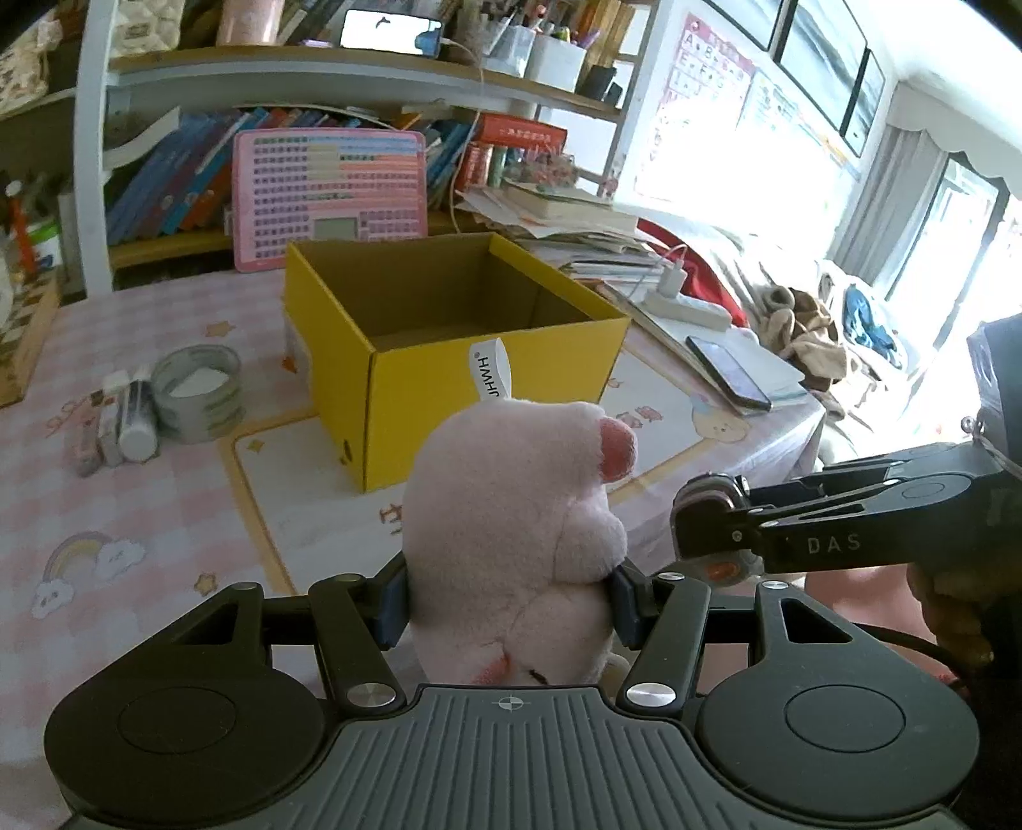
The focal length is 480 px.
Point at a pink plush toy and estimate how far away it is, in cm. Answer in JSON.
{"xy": [509, 525], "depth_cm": 11.7}
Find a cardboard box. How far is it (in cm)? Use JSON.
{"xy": [388, 318], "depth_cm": 49.4}
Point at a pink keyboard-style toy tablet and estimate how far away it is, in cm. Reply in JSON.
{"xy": [324, 182], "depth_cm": 59.8}
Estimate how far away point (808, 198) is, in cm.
202.2
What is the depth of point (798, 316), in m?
1.630
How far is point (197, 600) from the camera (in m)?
0.232
